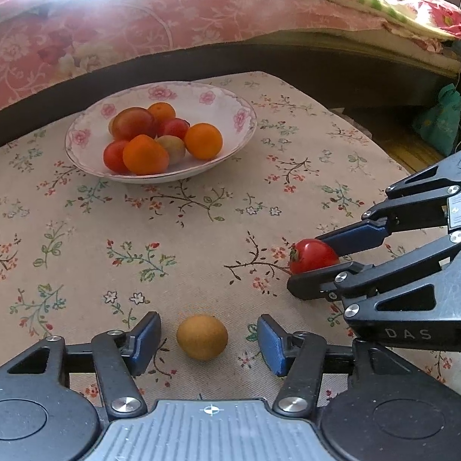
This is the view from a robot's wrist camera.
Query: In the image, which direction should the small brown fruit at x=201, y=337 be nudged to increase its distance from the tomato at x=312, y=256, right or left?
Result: left
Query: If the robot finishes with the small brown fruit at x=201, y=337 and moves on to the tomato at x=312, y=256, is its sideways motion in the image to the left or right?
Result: right
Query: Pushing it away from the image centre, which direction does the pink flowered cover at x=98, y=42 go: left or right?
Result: left
